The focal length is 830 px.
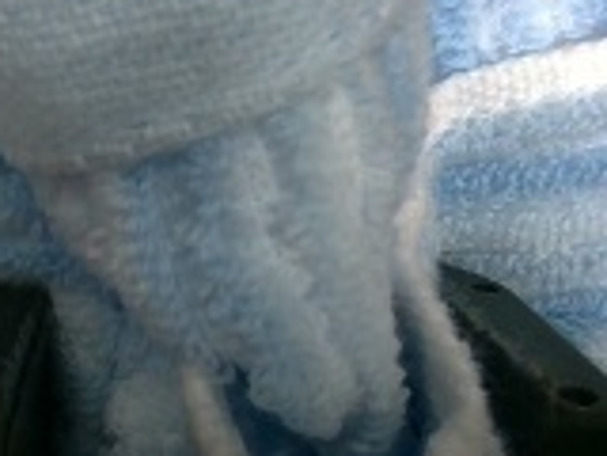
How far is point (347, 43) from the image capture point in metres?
0.077

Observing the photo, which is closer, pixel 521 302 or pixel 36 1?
pixel 36 1

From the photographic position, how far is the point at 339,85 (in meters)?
0.078

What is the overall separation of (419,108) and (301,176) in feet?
0.053

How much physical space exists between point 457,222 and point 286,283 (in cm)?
2.7

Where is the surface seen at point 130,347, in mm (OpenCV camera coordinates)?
(-18, 12, 83)

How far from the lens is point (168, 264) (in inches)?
3.00

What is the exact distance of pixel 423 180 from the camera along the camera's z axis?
0.092 metres

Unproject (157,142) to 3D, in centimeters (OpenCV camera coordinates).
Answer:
(-1.3, -0.8, 7.4)

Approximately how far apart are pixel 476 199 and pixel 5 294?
0.052 meters

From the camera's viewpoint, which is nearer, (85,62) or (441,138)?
(85,62)

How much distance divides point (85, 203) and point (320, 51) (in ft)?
0.084

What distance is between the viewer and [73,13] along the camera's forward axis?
2.72 inches

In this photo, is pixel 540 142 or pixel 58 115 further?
pixel 540 142

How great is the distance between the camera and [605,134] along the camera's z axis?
0.094 metres

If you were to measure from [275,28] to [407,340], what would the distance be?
0.034m

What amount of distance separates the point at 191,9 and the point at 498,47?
0.039 meters

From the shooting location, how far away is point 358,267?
80mm

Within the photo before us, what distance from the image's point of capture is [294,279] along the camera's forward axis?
0.077 m

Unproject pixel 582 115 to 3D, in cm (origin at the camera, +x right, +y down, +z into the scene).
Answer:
(2.8, -1.2, 9.3)

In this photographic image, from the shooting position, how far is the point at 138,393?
8.2cm
